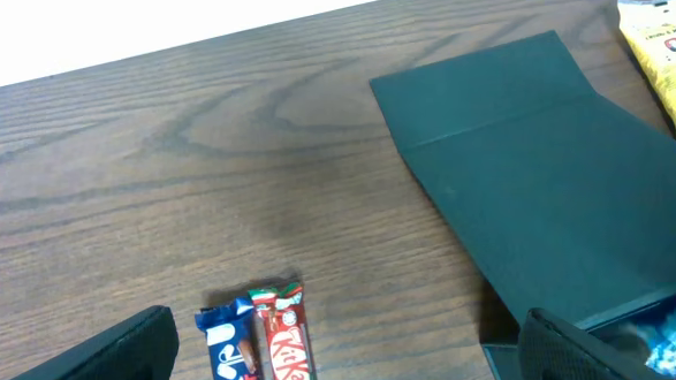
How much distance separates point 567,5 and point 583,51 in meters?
0.060

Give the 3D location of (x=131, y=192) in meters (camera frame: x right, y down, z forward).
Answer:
(-0.171, 0.002, 0.311)

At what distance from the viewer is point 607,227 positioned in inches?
9.45

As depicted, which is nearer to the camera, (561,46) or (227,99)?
(227,99)

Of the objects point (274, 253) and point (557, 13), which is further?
point (557, 13)

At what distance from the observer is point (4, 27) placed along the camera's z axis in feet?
1.107

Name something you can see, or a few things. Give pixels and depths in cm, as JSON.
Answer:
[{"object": "blue chocolate bar", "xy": [233, 362], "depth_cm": 24.6}, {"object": "lid", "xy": [538, 160], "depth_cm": 29.3}, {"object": "KitKat bar", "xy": [287, 344], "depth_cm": 25.2}]

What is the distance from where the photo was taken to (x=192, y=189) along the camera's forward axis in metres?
0.313

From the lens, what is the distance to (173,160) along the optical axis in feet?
1.055

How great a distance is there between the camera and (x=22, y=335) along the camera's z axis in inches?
10.73

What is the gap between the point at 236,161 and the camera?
0.322 m

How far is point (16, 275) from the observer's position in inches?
11.30

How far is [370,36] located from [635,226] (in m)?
0.274

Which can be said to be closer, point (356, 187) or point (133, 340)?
point (133, 340)

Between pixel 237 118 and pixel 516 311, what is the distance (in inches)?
10.47

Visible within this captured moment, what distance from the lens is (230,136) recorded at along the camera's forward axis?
33.0 centimetres

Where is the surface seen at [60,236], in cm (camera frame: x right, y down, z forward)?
(-22.1, 3.7, 29.8)

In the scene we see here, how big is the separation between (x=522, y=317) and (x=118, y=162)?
327 mm
